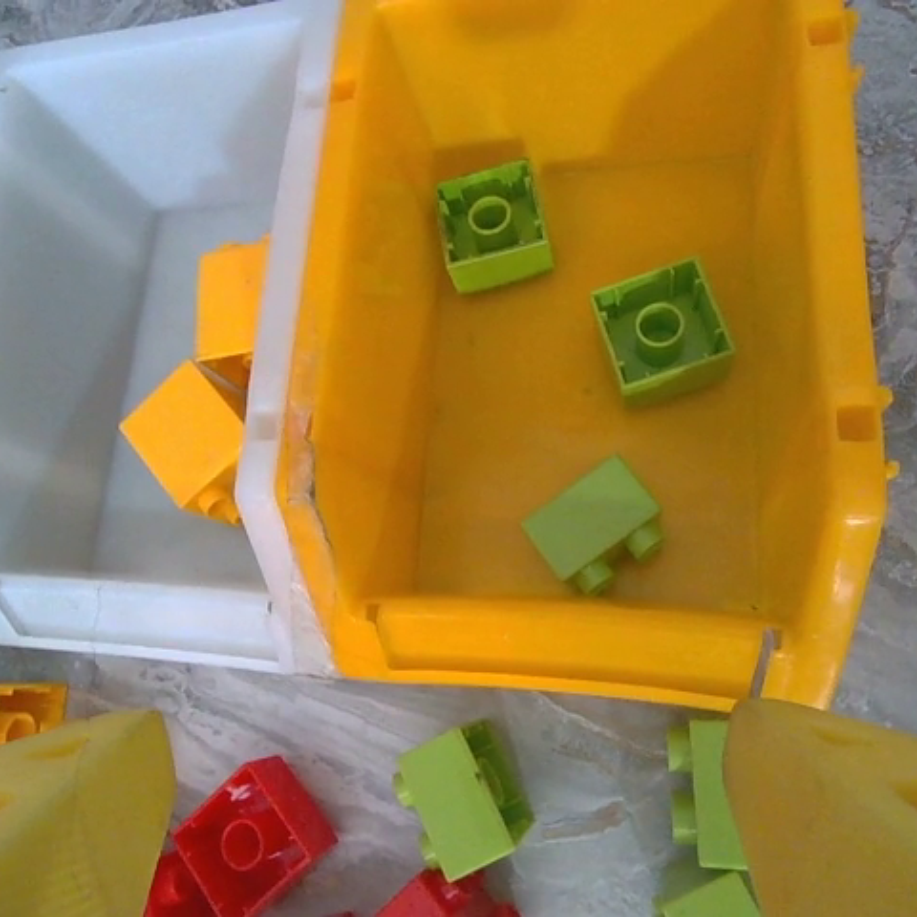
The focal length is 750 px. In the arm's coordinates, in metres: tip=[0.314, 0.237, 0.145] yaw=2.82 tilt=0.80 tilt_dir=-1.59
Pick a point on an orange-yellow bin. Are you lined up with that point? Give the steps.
Orange-yellow bin: at (562, 639)
Spot straight below the gripper: (581, 716)
Error right in the picture ≈ 0.002 m
Error up in the picture ≈ 0.019 m
Picture right, in the arm's axes = (cos(yaw), sin(yaw)) = (cos(2.82), sin(2.82)) = (-0.949, 0.316)
Picture up, in the arm's axes = (-sin(yaw), cos(yaw)) = (-0.316, -0.949)
Move = error right × picture right + error up × picture up = 0.002 × (-0.949, 0.316) + 0.019 × (-0.316, -0.949) = (-0.008, -0.017) m
New position = tip + move = (0.314, 0.237) + (-0.008, -0.017) = (0.306, 0.220) m
Length of the move = √((-0.008)² + (-0.017)²) = 0.019 m
Lined up (within 0.02 m)? 0.019 < 0.02, so yes
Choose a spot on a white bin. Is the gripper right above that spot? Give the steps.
White bin: at (75, 287)
Spot straight below the gripper: (581, 716)
Error right in the picture ≈ -0.156 m
Error up in the picture ≈ 0.143 m
Picture right, in the arm's axes = (cos(yaw), sin(yaw)) = (cos(2.82), sin(2.82)) = (-0.949, 0.316)
Picture up, in the arm's axes = (-sin(yaw), cos(yaw)) = (-0.316, -0.949)
Move = error right × picture right + error up × picture up = -0.156 × (-0.949, 0.316) + 0.143 × (-0.316, -0.949) = (0.103, -0.185) m
New position = tip + move = (0.314, 0.237) + (0.103, -0.185) = (0.417, 0.052) m
Length of the move = √(0.103² + (-0.185)²) = 0.212 m
Lined up (within 0.02 m)? 0.212 ≥ 0.02, so no
